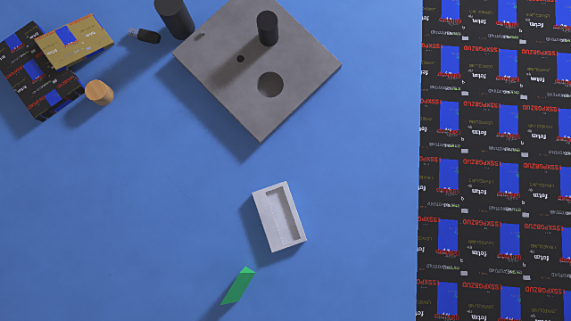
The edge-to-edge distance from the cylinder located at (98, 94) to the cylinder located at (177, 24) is 4.4 inches.
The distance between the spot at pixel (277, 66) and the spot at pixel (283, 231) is 8.7 inches.
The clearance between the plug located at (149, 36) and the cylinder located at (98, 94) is 3.0 inches.
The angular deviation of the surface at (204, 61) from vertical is 90°.
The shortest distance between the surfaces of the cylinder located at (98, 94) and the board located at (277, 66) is 3.8 inches.
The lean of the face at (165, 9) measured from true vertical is 89°.
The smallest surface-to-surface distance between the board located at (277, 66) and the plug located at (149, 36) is 1.2 inches.
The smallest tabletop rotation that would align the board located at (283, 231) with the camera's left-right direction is 71°.
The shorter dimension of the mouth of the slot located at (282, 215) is 0.9 inches.
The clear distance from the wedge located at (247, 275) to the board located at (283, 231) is 1.3 inches.
